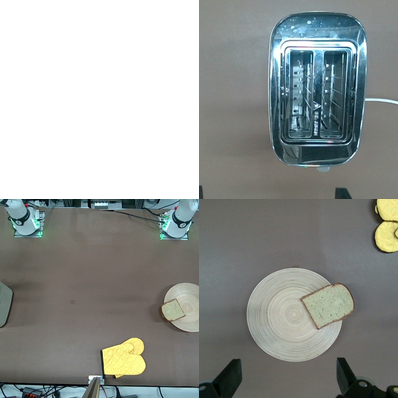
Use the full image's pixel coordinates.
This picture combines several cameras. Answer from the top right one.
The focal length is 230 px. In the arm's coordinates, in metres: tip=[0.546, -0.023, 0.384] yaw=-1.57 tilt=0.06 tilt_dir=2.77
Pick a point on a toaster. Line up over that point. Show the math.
Toaster: pixel (318, 87)
Spot straight below the gripper: (280, 125)
Error right in the picture ≈ 0.062 m
Error up in the picture ≈ 0.063 m
Picture right, in the arm's axes = (cos(yaw), sin(yaw)) = (cos(-1.57), sin(-1.57)) = (0.001, -1.000)
Picture up, in the arm's axes = (-sin(yaw), cos(yaw)) = (1.000, 0.001)
Move = error right × picture right + error up × picture up = 0.062 × (0.001, -1.000) + 0.063 × (1.000, 0.001) = (0.063, -0.062) m
Target = tip + move = (0.546, -0.023) + (0.063, -0.062) = (0.609, -0.085) m
Distance to move = √(0.063² + (-0.062)²) = 0.088 m
Lined up already (within 0.02 m)? 0.088 ≥ 0.02, so no
